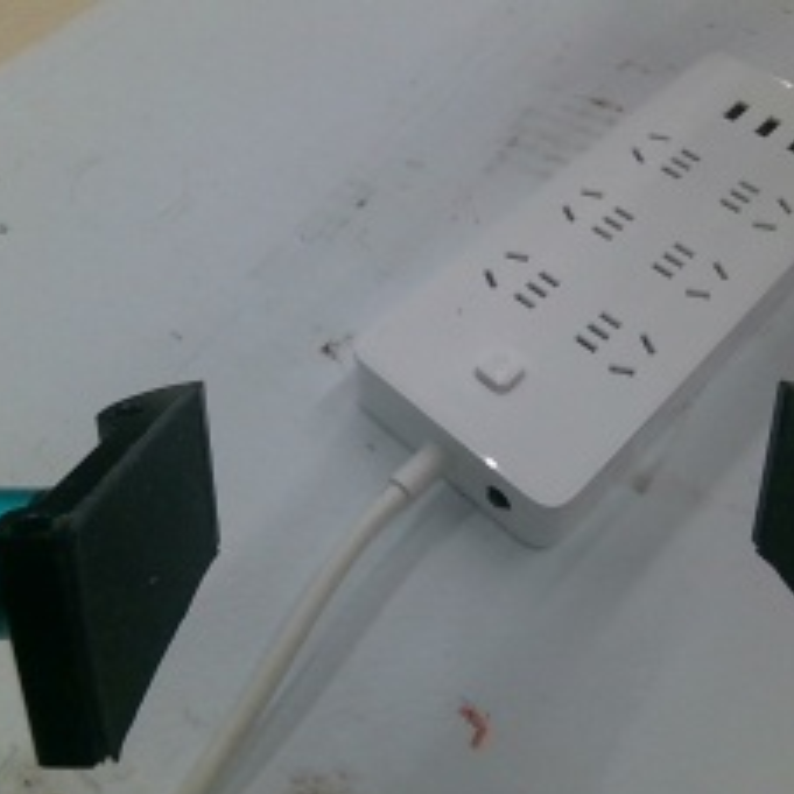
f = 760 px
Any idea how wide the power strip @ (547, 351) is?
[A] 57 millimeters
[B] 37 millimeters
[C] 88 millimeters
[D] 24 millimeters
[C] 88 millimeters
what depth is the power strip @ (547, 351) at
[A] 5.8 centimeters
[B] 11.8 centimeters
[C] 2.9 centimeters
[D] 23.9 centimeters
[D] 23.9 centimeters
